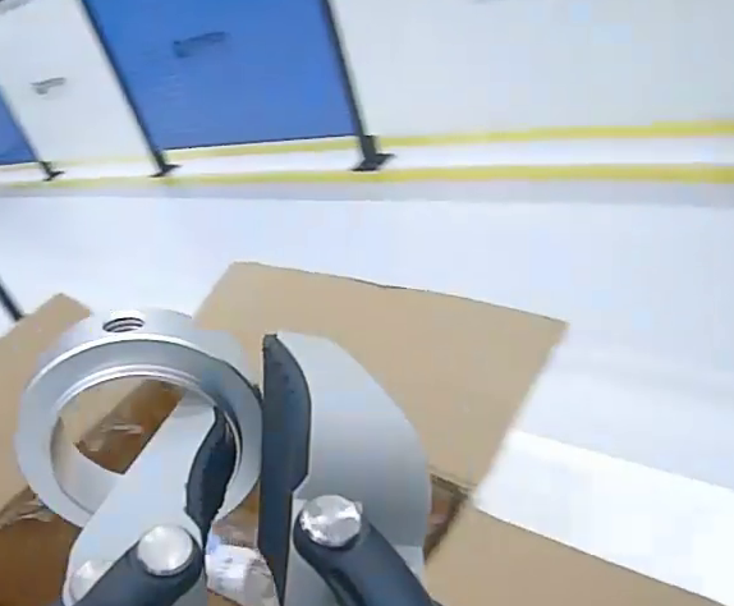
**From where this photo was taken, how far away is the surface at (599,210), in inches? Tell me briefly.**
Seen from the camera, the surface at (599,210) lies at a depth of 77.0 inches.

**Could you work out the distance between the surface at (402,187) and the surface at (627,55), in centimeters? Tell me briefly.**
The surface at (627,55) lies at a distance from the surface at (402,187) of about 84.4 centimeters.

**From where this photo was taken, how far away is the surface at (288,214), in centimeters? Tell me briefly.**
The surface at (288,214) is at a depth of 254.6 centimeters.

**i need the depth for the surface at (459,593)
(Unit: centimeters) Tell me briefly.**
The surface at (459,593) appears at a camera distance of 28.4 centimeters.

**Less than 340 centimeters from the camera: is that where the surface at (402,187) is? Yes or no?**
Yes

